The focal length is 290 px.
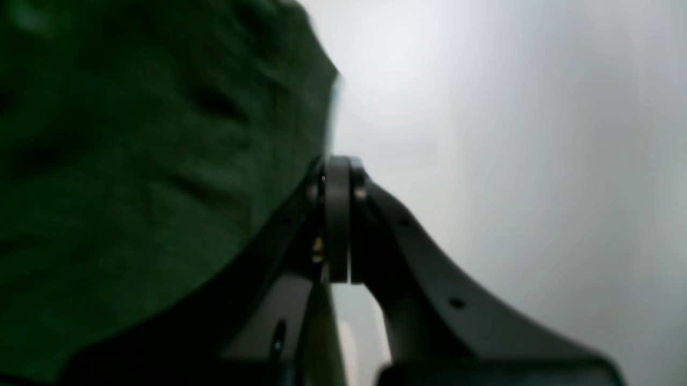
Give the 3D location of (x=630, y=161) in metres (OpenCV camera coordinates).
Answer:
(0.167, -0.019, 0.169)

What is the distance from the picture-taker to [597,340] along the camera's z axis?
159 millimetres

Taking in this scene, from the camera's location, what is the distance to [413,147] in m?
0.136

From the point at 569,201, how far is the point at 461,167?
6.8 centimetres

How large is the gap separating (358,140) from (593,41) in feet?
0.502

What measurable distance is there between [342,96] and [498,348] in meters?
0.110

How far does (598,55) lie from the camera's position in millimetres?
165

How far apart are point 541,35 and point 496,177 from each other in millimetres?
82

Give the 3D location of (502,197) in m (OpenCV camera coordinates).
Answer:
(0.079, 0.002, 0.147)

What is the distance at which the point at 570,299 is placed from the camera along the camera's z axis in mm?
155

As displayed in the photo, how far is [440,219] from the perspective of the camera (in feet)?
0.456

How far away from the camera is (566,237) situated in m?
0.156

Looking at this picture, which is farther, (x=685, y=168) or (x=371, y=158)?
(x=685, y=168)

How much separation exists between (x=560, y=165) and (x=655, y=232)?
0.265 ft

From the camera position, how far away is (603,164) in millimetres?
164

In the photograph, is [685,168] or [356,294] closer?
[356,294]

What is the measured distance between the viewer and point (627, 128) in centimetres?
16.9

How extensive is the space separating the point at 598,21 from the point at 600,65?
0.084 feet

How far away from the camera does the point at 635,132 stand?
0.559 feet

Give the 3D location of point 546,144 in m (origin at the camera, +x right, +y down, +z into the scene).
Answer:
(0.107, -0.026, 0.155)
